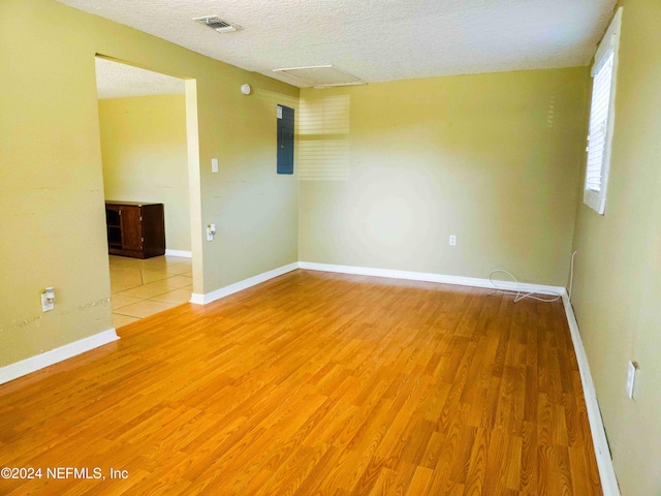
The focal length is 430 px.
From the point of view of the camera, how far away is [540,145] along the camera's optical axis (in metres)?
4.18

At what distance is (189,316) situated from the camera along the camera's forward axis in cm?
356

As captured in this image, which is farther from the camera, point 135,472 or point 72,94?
point 72,94

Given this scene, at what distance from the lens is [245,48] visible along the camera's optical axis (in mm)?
3465

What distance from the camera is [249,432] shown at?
1.98m

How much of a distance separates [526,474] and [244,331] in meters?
2.12

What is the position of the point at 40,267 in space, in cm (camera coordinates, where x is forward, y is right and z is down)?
(257, -172, 11)

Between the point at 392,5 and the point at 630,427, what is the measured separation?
2.40m

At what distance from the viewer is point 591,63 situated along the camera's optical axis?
12.3 ft

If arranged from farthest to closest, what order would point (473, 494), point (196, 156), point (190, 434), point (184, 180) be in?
point (184, 180) > point (196, 156) > point (190, 434) > point (473, 494)

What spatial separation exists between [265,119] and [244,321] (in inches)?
88.2

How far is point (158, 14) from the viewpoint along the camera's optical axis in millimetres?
2756

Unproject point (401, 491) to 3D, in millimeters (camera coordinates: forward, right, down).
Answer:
(1627, 266, 913)

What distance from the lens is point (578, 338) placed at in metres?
2.94

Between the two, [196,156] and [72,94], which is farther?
[196,156]

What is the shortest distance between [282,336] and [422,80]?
3.06 m

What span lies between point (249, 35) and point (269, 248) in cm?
229

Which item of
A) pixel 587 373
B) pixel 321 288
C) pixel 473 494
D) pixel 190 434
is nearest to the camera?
pixel 473 494

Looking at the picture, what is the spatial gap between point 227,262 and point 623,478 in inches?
136

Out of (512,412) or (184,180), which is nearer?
(512,412)

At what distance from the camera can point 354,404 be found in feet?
7.36

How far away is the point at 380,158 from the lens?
484cm

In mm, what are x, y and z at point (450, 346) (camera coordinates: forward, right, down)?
(3012, 836, 685)
